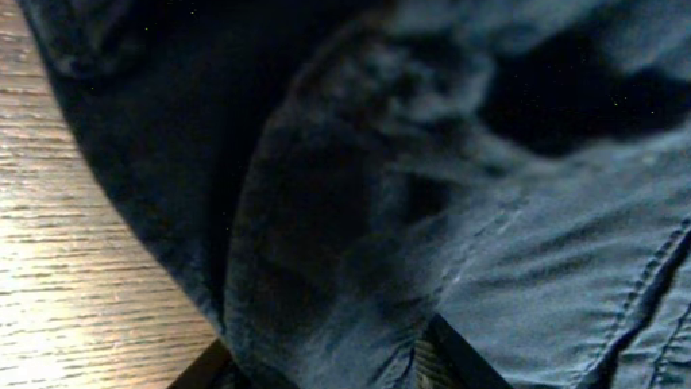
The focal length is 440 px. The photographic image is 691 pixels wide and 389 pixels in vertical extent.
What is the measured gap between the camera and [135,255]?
0.08 m

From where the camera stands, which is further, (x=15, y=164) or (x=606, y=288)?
(x=606, y=288)

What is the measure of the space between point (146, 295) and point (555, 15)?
90 millimetres

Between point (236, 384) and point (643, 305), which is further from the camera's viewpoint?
point (643, 305)

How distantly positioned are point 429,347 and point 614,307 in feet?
0.16

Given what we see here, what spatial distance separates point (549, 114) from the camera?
3.00 inches

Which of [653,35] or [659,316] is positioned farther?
[659,316]

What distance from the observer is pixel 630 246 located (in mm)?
94

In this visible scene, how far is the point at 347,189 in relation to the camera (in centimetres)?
7.1

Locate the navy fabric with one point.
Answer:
(312, 245)

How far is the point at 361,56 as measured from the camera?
6.3 centimetres

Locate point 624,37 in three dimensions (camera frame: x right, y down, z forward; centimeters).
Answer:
(4.8, -2.7, 7.4)

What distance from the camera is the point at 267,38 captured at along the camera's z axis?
0.196 feet

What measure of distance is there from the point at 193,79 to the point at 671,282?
0.11m

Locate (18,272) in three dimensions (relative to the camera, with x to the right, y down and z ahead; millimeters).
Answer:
(-58, 14, 77)

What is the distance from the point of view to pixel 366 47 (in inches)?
2.47

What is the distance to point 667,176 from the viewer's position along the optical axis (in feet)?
0.29

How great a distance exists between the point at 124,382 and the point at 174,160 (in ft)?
0.20
